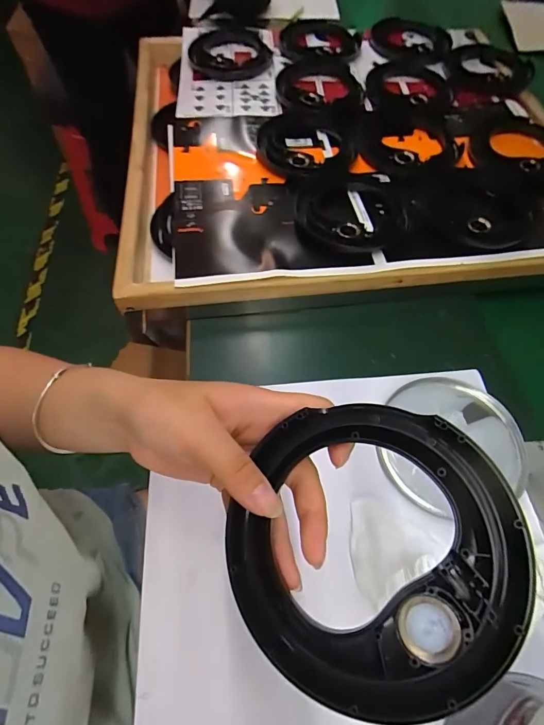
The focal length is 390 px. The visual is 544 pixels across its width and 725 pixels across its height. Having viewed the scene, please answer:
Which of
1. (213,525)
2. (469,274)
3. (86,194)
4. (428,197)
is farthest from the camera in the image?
(86,194)

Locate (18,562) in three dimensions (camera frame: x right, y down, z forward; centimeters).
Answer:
(-12.8, 10.1, 19.8)

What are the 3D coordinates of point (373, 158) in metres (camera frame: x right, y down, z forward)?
(0.134, -0.270, 0.521)

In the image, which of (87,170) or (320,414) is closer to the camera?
(320,414)

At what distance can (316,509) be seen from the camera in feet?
0.642

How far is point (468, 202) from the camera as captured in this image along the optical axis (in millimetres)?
465

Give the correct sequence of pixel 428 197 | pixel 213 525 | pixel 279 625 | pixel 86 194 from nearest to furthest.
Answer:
1. pixel 279 625
2. pixel 213 525
3. pixel 428 197
4. pixel 86 194

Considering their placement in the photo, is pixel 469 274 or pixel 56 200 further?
pixel 56 200

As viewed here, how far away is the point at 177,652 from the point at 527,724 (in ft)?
0.701

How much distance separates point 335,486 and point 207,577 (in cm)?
12.3

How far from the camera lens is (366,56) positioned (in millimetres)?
638

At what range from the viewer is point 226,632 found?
28.6cm

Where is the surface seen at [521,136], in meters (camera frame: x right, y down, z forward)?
(0.332, -0.302, 0.524)

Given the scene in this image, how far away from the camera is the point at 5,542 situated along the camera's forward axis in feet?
0.647

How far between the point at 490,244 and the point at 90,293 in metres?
1.680

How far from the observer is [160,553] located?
1.022ft

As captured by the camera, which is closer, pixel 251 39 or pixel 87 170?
pixel 251 39

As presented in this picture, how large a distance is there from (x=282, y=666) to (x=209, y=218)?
0.423m

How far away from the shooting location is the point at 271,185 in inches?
19.68

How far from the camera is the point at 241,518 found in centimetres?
20.2

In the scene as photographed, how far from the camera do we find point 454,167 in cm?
49.7

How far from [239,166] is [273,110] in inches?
5.50

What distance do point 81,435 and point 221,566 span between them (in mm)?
150
